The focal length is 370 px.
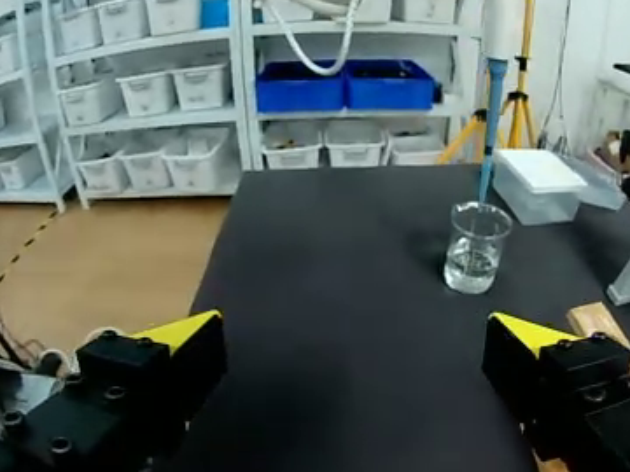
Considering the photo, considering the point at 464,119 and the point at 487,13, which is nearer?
the point at 487,13

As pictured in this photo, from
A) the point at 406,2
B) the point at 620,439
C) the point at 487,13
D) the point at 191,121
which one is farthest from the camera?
the point at 191,121

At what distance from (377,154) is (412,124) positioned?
17.39 inches

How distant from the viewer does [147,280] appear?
154.5cm

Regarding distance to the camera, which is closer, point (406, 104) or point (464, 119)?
point (406, 104)

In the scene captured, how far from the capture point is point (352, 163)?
74.56 inches

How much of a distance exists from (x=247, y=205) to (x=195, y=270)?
45.76 inches

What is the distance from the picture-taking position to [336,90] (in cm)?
160.0

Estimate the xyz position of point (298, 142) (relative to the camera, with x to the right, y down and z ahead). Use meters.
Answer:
(-0.098, -0.521, 2.023)

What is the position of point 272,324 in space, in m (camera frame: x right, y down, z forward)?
(-0.044, 0.089, 0.365)

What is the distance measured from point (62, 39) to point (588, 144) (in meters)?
3.559

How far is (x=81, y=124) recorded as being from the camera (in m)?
1.732

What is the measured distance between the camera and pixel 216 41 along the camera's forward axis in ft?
6.314

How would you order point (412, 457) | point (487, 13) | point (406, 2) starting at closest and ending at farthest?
point (487, 13) → point (412, 457) → point (406, 2)

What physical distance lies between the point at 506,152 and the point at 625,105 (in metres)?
2.458

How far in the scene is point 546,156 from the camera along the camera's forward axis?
1.630 ft

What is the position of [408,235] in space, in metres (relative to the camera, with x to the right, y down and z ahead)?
(0.121, 0.000, 0.471)

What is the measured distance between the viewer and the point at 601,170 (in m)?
1.814

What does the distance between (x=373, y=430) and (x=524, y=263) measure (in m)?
0.280

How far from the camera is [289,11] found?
1.456 metres

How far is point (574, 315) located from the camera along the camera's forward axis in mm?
226

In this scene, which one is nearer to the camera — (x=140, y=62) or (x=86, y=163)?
(x=86, y=163)

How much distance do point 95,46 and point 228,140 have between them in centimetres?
96.4
